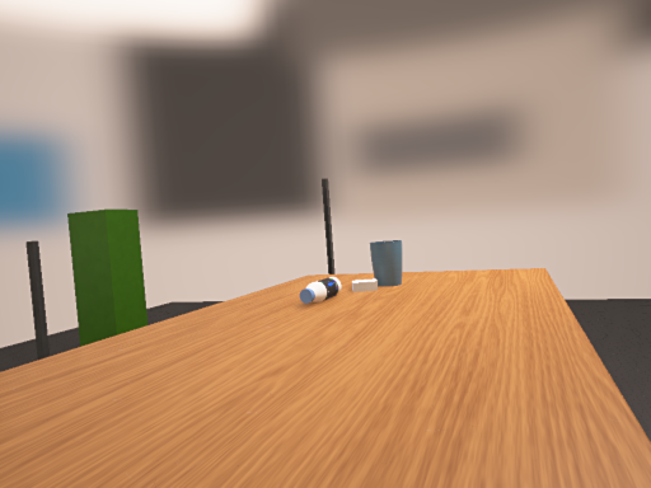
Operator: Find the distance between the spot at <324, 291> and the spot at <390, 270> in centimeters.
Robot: 24.0
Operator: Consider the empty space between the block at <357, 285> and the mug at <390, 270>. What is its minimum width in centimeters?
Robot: 2.0
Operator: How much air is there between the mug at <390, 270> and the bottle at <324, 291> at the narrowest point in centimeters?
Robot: 14.4
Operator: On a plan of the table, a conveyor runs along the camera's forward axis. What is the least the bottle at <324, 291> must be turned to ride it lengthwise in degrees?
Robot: 26
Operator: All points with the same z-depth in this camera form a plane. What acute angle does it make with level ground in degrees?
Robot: 88
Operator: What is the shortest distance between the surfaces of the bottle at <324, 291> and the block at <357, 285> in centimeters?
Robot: 5.6
